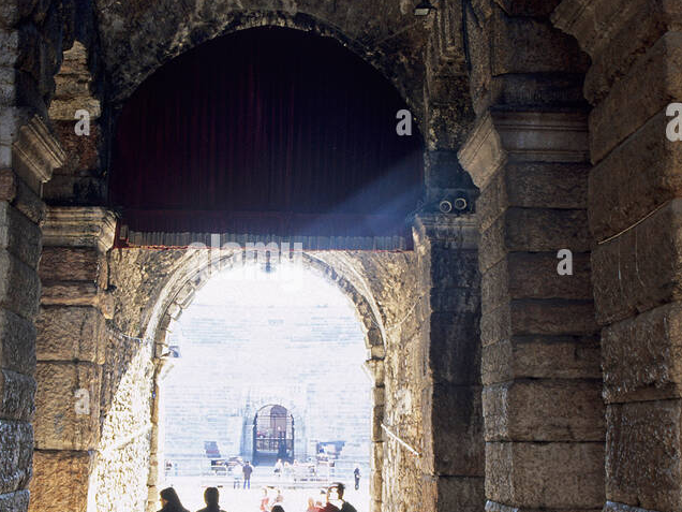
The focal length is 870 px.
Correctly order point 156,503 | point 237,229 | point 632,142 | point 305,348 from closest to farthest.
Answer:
point 632,142, point 237,229, point 156,503, point 305,348

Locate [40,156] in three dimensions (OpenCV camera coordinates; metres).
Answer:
(-1.85, -0.61, 5.24)

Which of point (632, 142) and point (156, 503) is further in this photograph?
point (156, 503)

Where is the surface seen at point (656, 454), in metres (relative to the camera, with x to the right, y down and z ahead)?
(1.05, 0.67, 3.03)

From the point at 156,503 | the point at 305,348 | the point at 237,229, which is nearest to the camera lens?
the point at 237,229

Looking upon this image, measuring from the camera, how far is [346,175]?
27.2ft

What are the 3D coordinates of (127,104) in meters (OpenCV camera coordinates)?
(-1.99, -1.40, 8.04)

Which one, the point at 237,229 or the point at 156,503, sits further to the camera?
the point at 156,503

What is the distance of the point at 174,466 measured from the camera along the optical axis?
28.9 meters

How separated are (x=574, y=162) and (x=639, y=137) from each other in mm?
1900

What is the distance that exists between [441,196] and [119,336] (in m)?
3.40

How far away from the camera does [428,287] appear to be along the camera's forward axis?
7.38m

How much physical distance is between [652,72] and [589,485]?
8.07 feet

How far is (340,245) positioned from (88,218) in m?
2.32

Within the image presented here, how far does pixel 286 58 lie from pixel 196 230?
185 centimetres

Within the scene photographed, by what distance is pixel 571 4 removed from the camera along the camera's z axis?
3.81 m

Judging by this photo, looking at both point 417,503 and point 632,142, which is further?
point 417,503

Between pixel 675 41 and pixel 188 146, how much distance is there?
561cm

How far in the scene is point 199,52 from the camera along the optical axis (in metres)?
8.27

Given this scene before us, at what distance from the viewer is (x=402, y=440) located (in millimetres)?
8996

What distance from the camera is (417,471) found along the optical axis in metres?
7.87

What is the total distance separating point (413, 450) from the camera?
26.8ft

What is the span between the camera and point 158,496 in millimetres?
10566
